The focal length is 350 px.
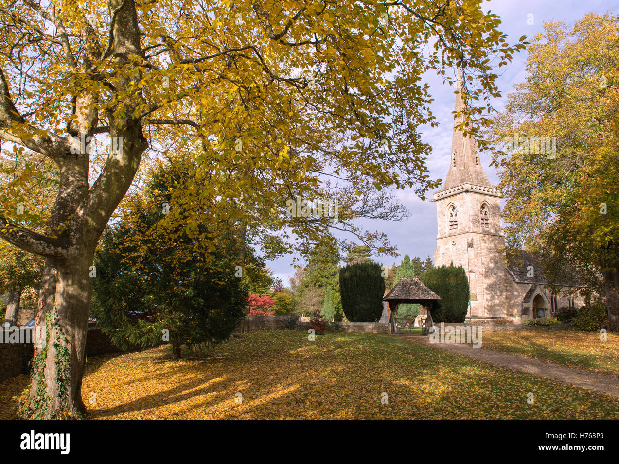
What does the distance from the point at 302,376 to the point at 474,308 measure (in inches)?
1241

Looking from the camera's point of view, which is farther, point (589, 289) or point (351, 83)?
point (589, 289)

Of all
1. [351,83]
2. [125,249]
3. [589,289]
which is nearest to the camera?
[351,83]

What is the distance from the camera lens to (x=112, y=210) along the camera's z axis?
668 centimetres

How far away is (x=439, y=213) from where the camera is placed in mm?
43038

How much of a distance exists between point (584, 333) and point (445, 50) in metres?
23.4

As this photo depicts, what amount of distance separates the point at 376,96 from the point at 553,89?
21.5 m

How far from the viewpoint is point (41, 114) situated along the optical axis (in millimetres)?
5799

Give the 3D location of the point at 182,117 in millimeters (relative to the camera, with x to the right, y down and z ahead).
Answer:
(-4102, -3692, 11289)

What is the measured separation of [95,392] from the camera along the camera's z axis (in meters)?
9.34

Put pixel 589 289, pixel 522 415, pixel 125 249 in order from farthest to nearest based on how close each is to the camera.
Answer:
pixel 589 289
pixel 125 249
pixel 522 415

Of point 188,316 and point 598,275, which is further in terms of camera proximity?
point 598,275

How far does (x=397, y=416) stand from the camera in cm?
718

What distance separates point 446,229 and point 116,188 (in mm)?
40687

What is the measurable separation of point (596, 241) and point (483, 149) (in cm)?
1518

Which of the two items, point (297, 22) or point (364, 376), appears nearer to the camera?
point (297, 22)

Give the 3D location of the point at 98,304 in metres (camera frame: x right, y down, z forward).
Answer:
(-7.52, 2.59, 12.54)

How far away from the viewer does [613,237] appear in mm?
17619

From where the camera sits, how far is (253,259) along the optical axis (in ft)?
67.9

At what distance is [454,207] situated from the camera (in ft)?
136

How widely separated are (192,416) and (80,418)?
1985 mm

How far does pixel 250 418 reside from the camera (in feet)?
23.3

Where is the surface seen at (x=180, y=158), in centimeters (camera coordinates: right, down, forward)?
(-456, -260, 1237)
